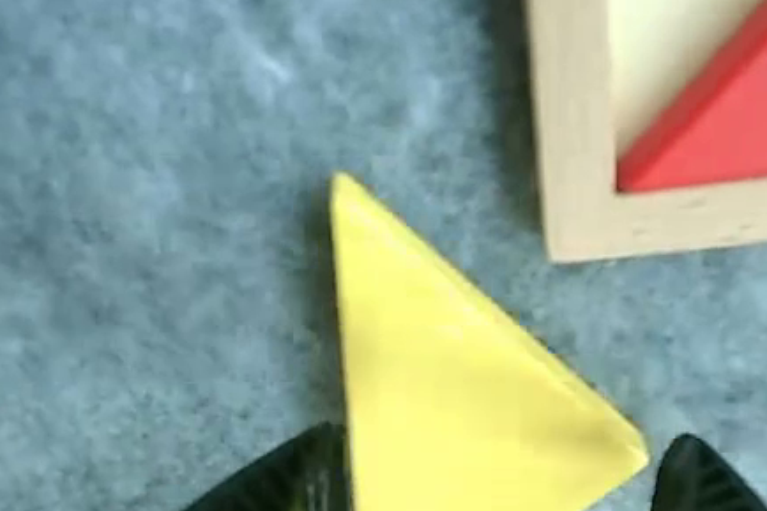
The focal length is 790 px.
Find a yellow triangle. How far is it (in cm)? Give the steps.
Position in the image: (481, 446)
Opposite edges: (348, 416), (600, 396)
Size in the image = √((600 − 348)² + (416 − 396)²) = 253 px
Physical size ≈ 4.0 cm
Depth = focal length × physical size / size in the image = 790 × 4.0 / 253 = 12.5 cm
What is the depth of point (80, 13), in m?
0.108
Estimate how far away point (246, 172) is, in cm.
11.7
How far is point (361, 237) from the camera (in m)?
0.113
